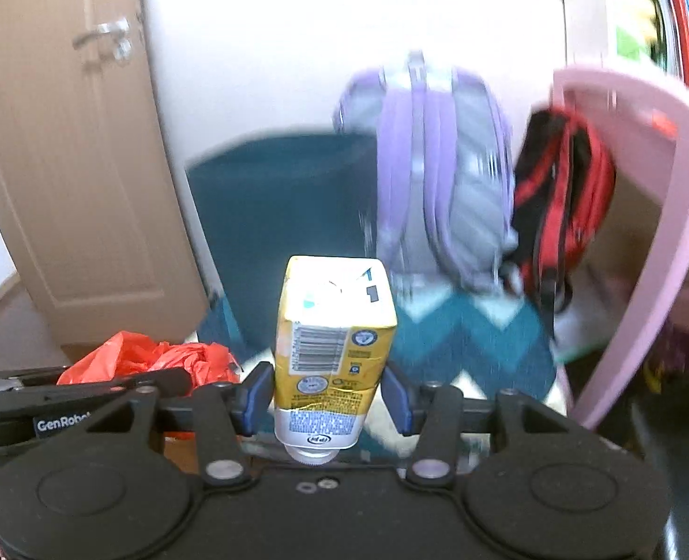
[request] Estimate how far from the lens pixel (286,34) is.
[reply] Around 0.623 metres.
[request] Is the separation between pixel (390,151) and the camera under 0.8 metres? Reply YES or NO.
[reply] YES.
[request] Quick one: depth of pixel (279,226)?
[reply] Somewhere near 0.364 metres.
